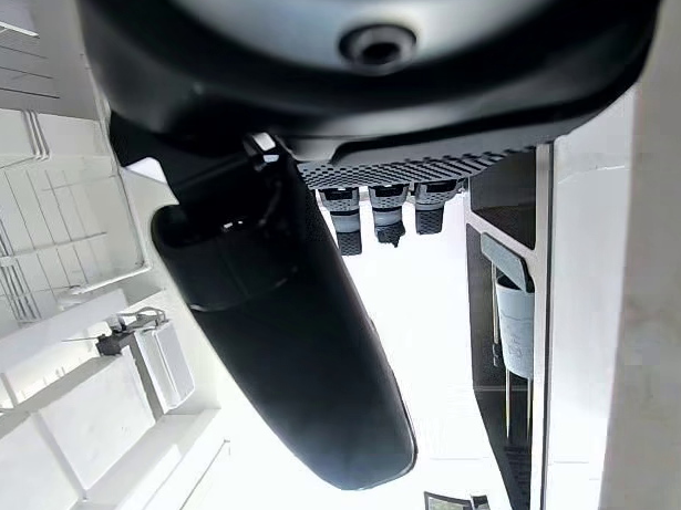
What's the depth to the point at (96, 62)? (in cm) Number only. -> 4.9
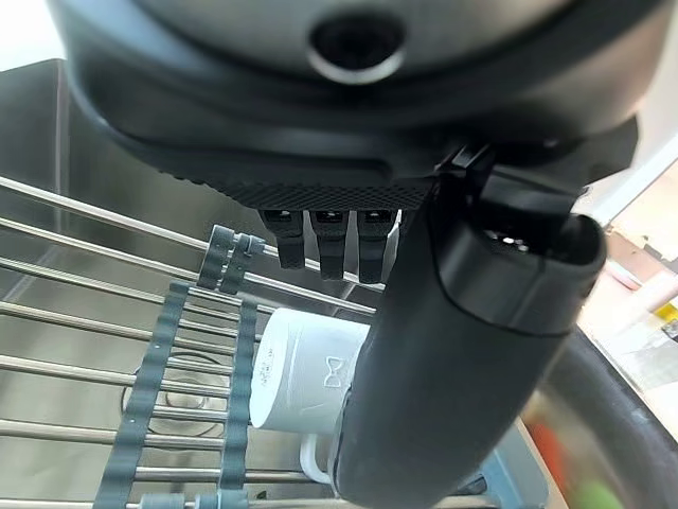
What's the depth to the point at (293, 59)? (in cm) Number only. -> 4.2
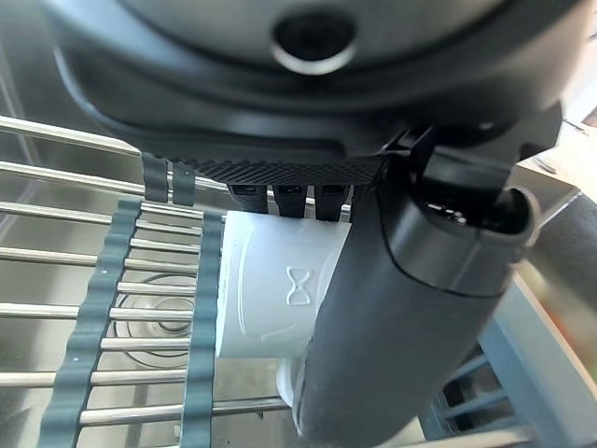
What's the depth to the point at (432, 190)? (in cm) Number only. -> 5.6
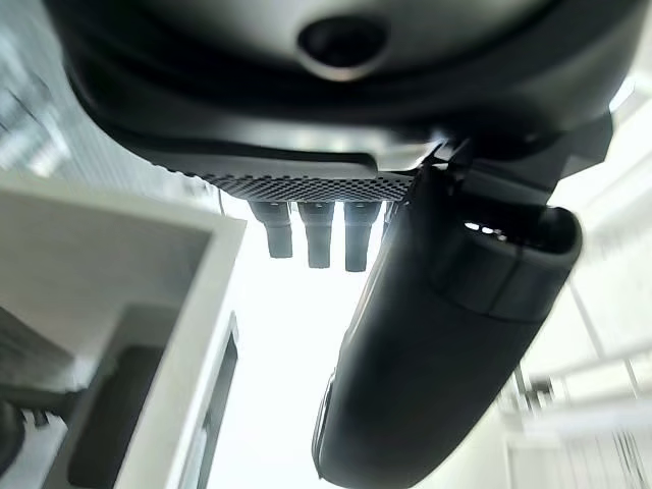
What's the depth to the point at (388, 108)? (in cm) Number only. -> 4.7
